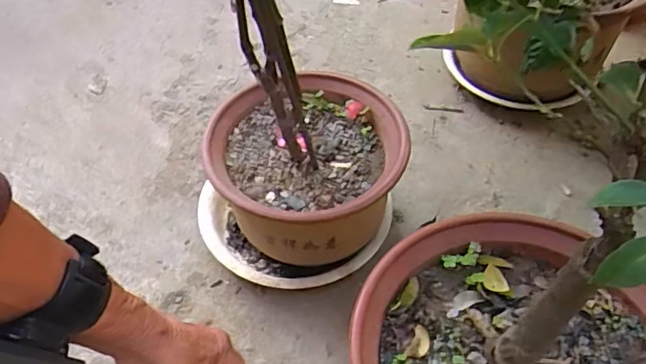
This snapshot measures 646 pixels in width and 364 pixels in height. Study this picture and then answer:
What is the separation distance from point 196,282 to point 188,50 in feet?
1.768

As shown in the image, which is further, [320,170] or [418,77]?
[418,77]

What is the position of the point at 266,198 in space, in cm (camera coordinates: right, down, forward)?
(-6.5, 1.9, 61.2)

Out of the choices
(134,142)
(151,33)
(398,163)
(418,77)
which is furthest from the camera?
(151,33)

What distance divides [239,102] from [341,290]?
282 mm

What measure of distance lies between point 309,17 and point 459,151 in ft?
1.570

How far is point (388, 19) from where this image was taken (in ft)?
3.577

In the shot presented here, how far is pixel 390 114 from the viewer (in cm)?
66.9

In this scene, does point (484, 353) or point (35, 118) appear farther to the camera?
point (35, 118)

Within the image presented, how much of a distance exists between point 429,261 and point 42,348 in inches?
13.00

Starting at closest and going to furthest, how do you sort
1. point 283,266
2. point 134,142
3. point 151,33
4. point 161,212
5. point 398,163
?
point 398,163, point 283,266, point 161,212, point 134,142, point 151,33

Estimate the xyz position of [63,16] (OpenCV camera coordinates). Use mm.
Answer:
(-544, -347, 1108)

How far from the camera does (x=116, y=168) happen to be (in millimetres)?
854

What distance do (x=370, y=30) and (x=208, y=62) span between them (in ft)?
1.104

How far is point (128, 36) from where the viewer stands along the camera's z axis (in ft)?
3.581

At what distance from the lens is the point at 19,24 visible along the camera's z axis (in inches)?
44.09

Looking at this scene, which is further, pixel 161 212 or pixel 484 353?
pixel 161 212

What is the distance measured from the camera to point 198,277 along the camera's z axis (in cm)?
72.3

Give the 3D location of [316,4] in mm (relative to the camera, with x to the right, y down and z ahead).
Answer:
(-14, -390, 1161)

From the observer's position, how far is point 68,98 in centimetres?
96.6

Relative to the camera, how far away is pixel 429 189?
81.9 cm

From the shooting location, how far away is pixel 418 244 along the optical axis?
0.499m

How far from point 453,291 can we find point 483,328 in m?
0.046
